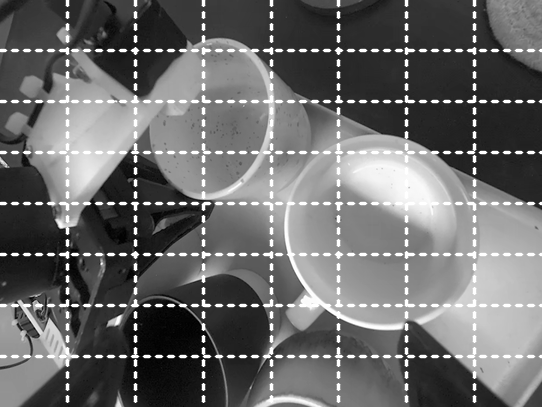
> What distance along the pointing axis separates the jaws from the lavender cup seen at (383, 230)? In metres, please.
0.109
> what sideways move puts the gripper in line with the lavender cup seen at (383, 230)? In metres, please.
right: 0.095
